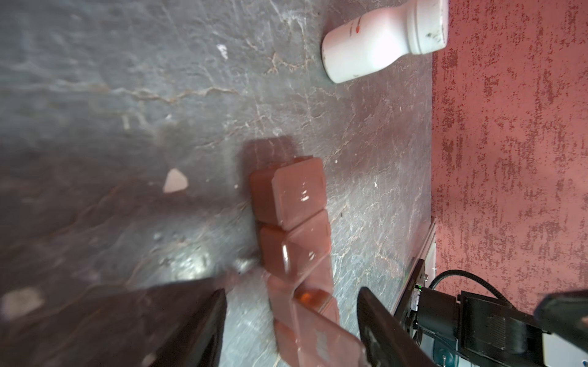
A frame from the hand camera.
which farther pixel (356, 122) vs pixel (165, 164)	Pixel (356, 122).
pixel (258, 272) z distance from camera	115 mm.
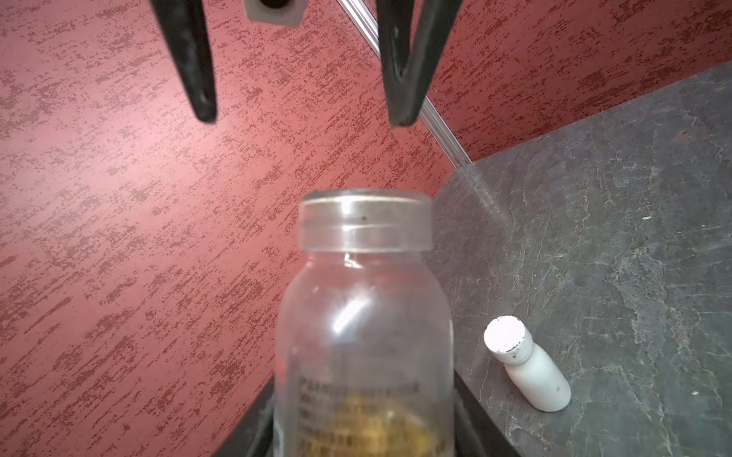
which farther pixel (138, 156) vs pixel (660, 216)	Pixel (138, 156).
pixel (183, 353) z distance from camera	460 mm.
